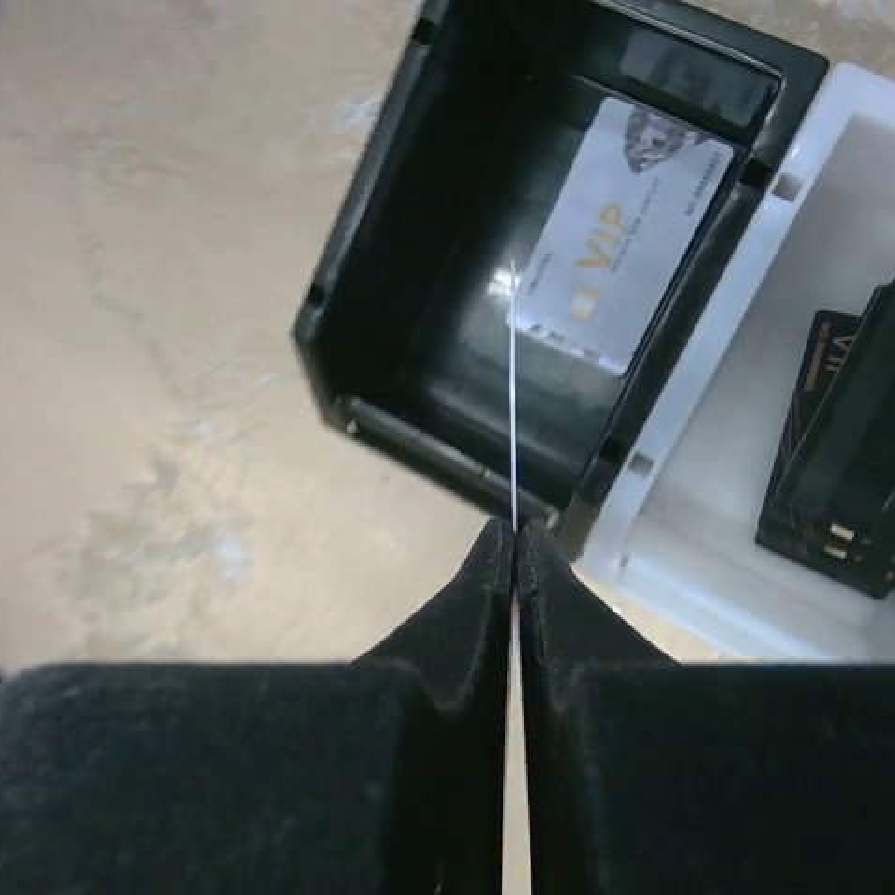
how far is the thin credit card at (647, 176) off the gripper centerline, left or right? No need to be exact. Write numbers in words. Five centimetres right.
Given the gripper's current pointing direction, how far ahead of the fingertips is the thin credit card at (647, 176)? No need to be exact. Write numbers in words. Eighteen centimetres.
